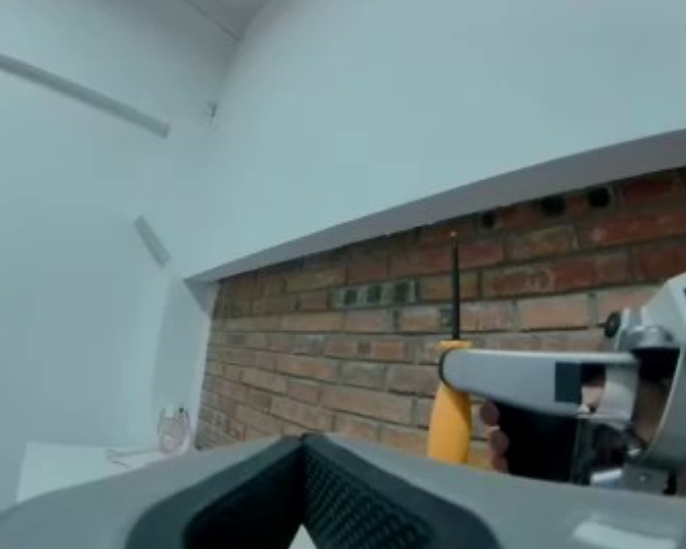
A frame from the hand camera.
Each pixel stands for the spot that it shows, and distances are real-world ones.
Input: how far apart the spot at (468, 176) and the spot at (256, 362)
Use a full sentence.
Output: The segment joining the spot at (468, 176) and the spot at (256, 362) has a length of 773 millimeters.
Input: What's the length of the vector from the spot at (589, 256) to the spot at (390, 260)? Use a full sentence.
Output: As the crow flies, the spot at (589, 256) to the spot at (390, 260) is 380 millimeters.
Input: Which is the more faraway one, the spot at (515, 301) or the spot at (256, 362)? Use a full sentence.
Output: Comparing how far the spot at (515, 301) and the spot at (256, 362) are from the camera, the farther is the spot at (256, 362).
